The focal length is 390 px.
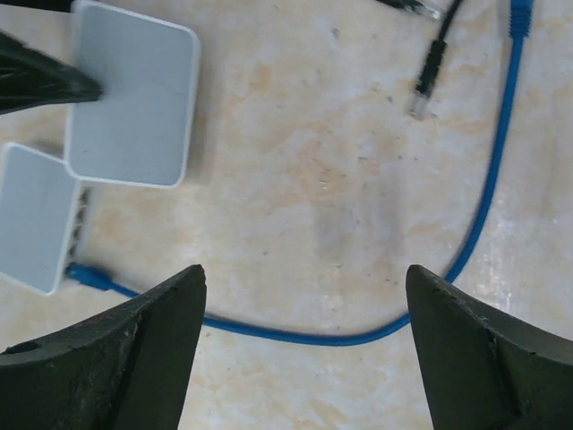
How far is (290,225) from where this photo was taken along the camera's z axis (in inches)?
10.54

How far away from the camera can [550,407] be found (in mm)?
57

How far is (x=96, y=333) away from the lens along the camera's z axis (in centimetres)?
8.3

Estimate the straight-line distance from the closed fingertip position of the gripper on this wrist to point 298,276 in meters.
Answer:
0.122

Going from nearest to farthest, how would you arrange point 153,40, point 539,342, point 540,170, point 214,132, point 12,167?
1. point 539,342
2. point 540,170
3. point 153,40
4. point 214,132
5. point 12,167

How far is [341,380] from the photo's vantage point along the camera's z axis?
0.874 feet

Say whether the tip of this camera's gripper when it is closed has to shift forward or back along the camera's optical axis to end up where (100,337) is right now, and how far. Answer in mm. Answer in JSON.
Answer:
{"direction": "back", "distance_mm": 68}

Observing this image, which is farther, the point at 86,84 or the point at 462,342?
the point at 86,84

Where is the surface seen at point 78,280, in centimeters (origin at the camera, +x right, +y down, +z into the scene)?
(-15.7, 5.0, 30.4)

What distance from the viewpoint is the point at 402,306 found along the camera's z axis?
0.251 metres

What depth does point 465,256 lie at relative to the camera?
23.5cm

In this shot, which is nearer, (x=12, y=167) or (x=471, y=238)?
(x=471, y=238)

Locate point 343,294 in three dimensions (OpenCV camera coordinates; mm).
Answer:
(39, 54, 261)

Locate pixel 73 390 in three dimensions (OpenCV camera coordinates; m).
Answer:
(-0.036, 0.030, 0.068)

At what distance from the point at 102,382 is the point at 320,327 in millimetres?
205

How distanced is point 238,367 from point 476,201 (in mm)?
204

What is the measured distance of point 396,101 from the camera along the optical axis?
0.241m

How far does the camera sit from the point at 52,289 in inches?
11.88

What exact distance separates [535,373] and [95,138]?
0.870 ft

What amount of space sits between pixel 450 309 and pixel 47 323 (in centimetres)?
34.3

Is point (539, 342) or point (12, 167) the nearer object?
point (539, 342)

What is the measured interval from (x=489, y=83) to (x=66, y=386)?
249mm

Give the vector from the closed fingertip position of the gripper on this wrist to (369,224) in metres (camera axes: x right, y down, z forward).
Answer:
(0.047, -0.015, 0.104)

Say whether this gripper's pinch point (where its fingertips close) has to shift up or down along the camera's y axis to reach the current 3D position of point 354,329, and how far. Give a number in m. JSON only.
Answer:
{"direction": "down", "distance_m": 0.056}

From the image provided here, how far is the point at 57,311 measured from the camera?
0.330 metres

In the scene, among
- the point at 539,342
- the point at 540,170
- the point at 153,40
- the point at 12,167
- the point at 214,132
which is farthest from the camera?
the point at 12,167

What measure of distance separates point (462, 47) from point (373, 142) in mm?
78
